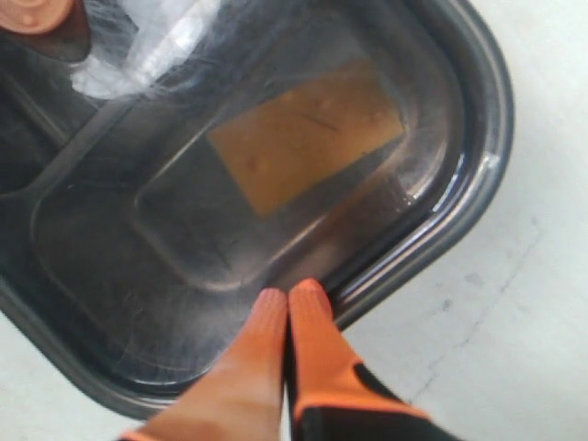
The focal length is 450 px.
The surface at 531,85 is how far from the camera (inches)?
I'd estimate 6.1 inches.
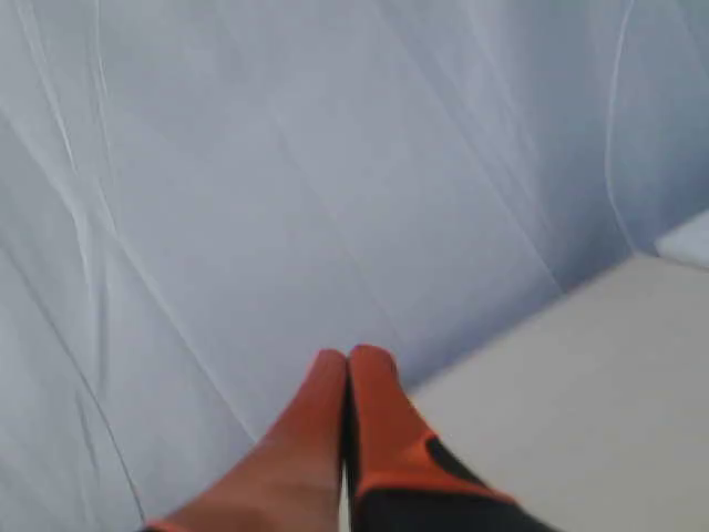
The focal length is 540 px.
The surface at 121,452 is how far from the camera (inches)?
I'd estimate 27.4 inches.
